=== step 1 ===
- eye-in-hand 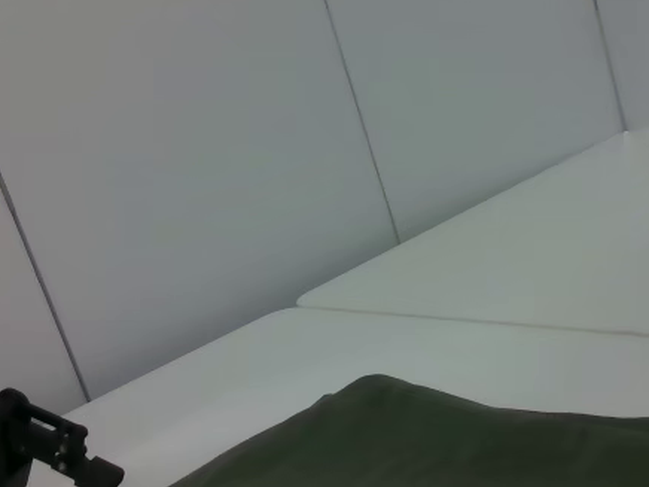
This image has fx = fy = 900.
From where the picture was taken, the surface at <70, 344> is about 88.9 centimetres away.
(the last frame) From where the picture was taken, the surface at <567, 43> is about 121.5 centimetres away.
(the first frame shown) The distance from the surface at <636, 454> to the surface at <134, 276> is 59.8 centimetres.
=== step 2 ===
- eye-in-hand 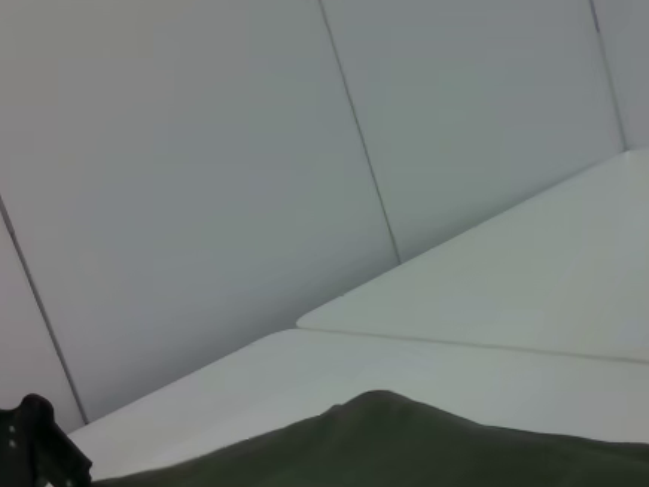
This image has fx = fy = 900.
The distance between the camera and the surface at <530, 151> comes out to 118.9 centimetres.
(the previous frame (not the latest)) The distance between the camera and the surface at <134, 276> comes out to 92.0 centimetres.
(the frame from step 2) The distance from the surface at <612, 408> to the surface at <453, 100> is 66.3 centimetres.
